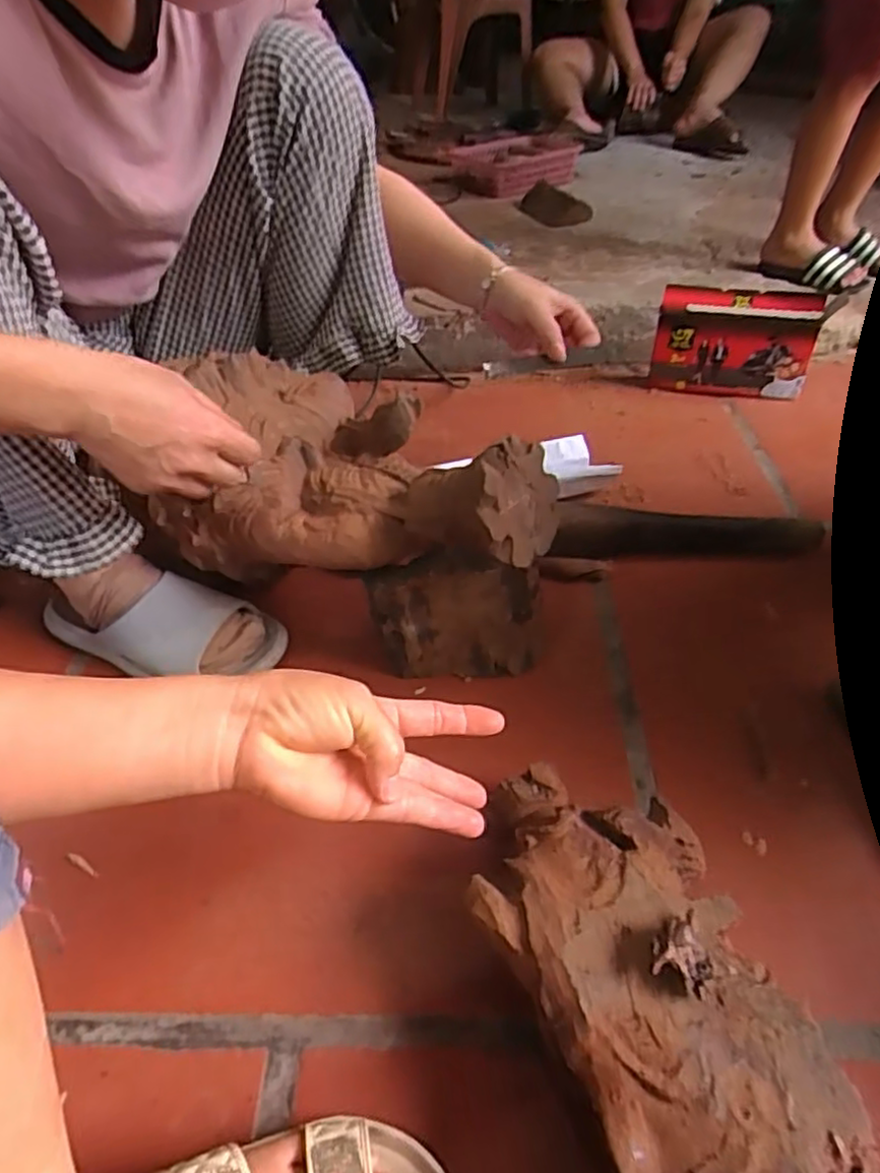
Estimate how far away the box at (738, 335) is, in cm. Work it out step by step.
Edges: (654, 337), (815, 346)
True span ~ 23.0 cm
Span in the image = sqrt((815 - 654)**2 + (346 - 337)**2) = 161 px
Focal length ~ 690 px
Depth = focal length * true span / span in the image = 690 * 23.0 / 161 = 98.6 cm
